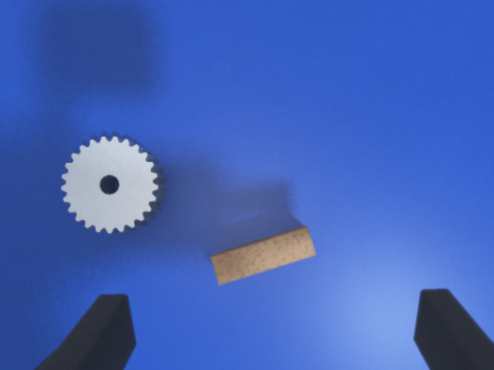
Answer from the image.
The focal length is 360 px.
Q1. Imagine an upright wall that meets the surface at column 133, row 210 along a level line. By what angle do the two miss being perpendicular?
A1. 0°

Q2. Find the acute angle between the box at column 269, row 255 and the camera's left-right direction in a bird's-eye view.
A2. 17°

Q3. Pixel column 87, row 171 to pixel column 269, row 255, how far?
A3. 11.3 centimeters

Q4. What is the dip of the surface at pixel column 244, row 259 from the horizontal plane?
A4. 0°

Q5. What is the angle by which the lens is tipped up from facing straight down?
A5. 7°

